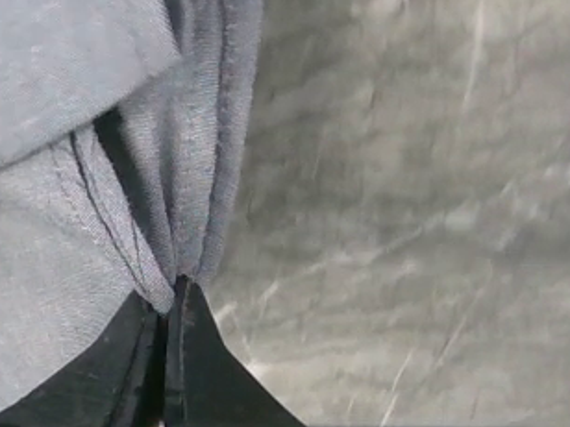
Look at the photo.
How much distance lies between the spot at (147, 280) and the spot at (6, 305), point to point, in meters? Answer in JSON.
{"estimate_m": 0.091}

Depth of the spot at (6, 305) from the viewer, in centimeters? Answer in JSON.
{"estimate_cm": 21.4}

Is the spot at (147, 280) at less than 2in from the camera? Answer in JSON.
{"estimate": false}

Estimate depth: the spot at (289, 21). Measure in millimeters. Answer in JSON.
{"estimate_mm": 208}

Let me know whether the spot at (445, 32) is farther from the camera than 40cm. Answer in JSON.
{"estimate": false}

